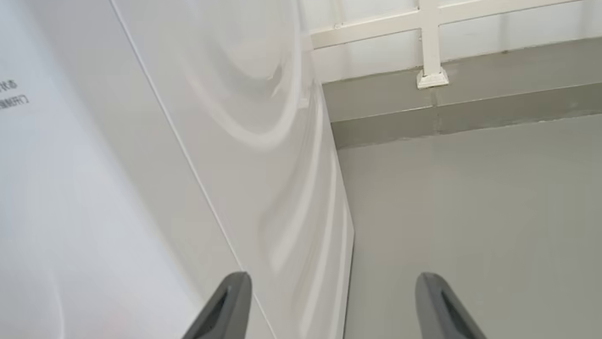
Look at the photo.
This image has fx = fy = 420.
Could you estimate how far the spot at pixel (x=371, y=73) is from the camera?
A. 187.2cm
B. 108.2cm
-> B. 108.2cm
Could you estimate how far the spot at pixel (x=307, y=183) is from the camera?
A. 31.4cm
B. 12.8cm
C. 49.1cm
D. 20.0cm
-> C. 49.1cm
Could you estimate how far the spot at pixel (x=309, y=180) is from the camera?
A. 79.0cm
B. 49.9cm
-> B. 49.9cm
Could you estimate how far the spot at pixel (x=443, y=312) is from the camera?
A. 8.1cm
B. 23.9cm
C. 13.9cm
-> A. 8.1cm
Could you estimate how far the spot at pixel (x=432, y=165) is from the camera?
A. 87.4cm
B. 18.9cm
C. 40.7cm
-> A. 87.4cm
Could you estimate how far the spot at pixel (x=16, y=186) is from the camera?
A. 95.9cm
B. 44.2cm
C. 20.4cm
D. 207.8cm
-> C. 20.4cm
